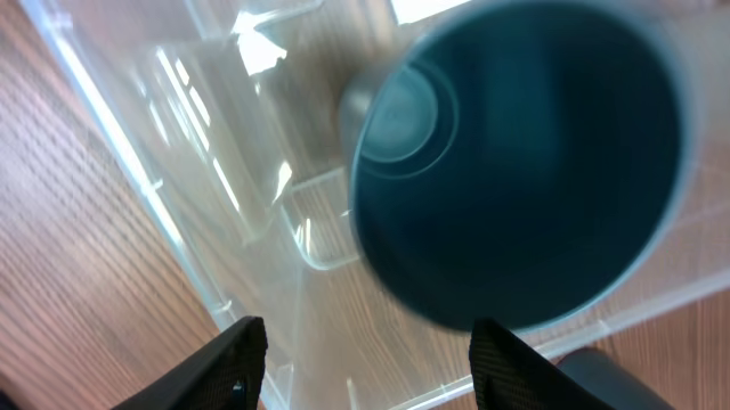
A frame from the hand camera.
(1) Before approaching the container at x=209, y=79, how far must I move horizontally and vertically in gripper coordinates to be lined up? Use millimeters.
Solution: 98 left, then 46 up
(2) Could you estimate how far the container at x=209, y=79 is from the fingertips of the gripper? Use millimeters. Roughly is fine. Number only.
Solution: 204
